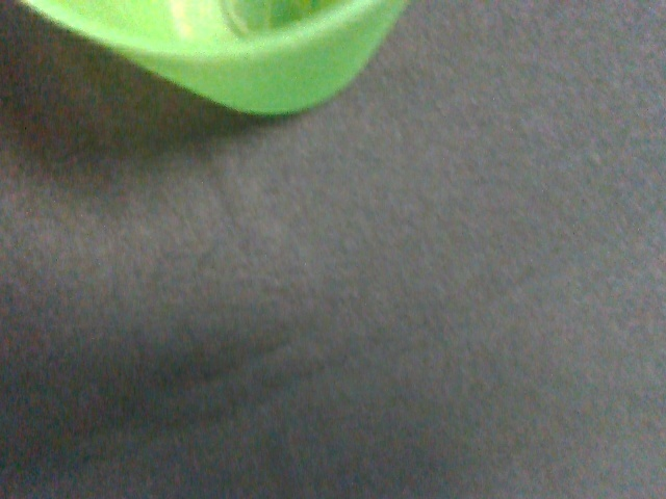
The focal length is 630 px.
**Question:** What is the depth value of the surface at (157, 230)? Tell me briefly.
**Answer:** The surface at (157, 230) sits 16 centimetres from the camera.

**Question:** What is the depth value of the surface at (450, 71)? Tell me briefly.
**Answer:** The surface at (450, 71) sits 16 centimetres from the camera.

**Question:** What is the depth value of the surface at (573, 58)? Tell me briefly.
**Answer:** The surface at (573, 58) sits 16 centimetres from the camera.

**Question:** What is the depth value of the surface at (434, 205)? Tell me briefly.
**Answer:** The surface at (434, 205) sits 16 centimetres from the camera.

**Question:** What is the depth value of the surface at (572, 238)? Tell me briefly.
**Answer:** The surface at (572, 238) sits 16 centimetres from the camera.

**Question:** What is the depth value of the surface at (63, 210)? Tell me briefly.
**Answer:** The surface at (63, 210) sits 16 centimetres from the camera.

